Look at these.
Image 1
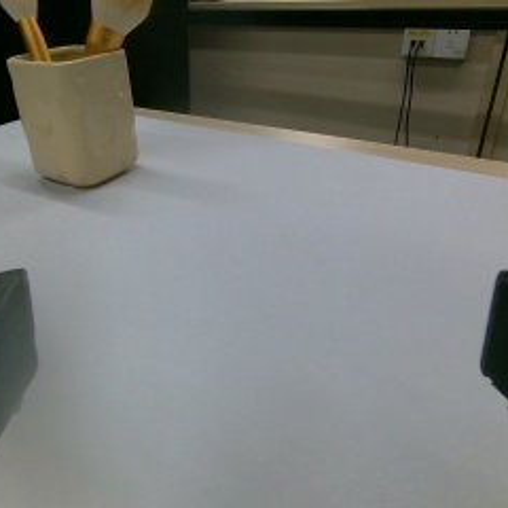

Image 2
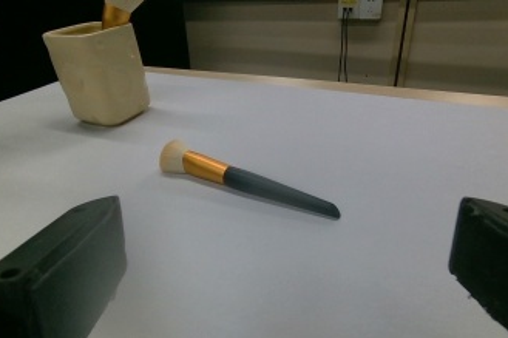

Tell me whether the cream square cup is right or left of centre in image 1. Left
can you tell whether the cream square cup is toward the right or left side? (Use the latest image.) Left
